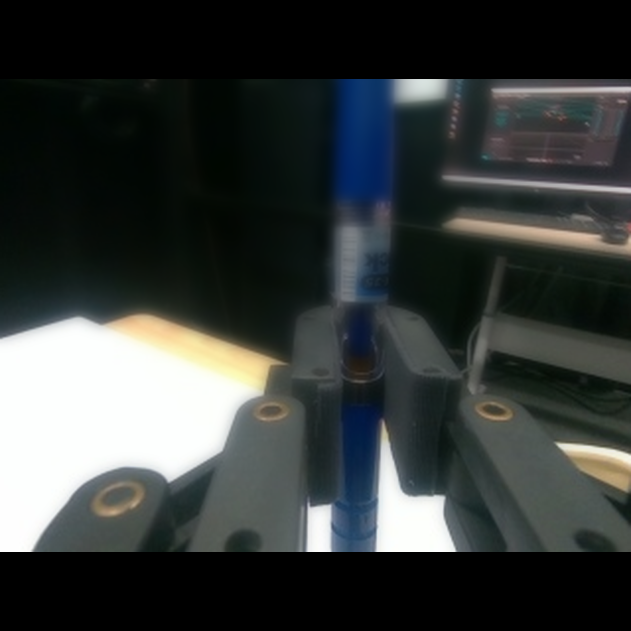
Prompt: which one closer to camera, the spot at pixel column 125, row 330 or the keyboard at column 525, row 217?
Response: spot at pixel column 125, row 330

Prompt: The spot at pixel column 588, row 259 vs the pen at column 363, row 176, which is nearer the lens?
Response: pen at column 363, row 176

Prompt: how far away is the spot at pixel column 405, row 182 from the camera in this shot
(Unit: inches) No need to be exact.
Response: 70

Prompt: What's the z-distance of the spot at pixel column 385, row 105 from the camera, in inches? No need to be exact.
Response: 3

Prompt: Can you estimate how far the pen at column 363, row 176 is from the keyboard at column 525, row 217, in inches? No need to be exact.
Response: 53

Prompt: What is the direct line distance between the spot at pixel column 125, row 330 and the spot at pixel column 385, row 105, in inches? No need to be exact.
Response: 23

